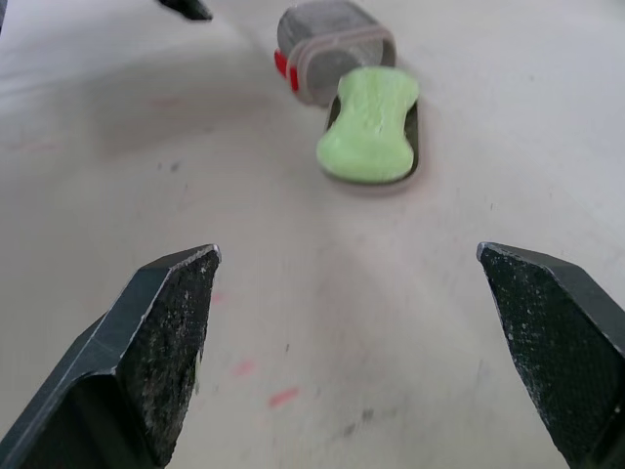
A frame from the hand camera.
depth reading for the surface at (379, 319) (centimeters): 15.3
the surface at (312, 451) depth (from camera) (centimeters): 12.4
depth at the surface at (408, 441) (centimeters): 12.3
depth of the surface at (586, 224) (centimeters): 17.6
